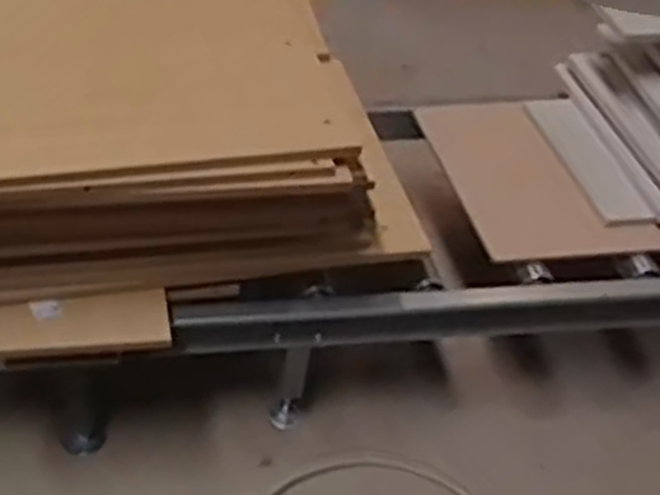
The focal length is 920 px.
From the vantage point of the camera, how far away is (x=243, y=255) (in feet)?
4.773

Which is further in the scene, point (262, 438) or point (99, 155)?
point (262, 438)

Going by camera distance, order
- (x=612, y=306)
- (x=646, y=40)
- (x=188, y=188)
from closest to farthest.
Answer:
1. (x=188, y=188)
2. (x=612, y=306)
3. (x=646, y=40)

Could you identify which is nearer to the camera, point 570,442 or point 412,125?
point 570,442

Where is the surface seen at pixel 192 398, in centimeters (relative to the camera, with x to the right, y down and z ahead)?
(-26.2, 28.9, 173.5)

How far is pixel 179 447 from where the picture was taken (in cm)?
165.1

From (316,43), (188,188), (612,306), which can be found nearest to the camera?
(188,188)

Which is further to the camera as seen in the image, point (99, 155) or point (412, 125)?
point (412, 125)

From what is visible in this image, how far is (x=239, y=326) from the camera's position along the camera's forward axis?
1512mm

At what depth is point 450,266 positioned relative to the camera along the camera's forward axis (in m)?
2.193

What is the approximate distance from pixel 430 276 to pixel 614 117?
0.598 m

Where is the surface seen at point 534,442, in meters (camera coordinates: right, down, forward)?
(0.360, 0.353, 1.747)

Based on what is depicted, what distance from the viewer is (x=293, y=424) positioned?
1719mm

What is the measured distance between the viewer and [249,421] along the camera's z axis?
1.719 m

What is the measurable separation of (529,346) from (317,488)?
603 millimetres

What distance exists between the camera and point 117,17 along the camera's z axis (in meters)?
1.596

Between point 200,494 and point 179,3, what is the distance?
2.820ft

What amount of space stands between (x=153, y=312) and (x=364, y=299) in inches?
14.64

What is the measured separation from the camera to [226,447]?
1.669m

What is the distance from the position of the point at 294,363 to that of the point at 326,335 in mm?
75

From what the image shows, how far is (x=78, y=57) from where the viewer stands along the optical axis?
1543mm

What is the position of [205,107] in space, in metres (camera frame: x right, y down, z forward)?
(-0.201, -0.225, 1.474)

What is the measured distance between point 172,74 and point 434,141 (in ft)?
2.006
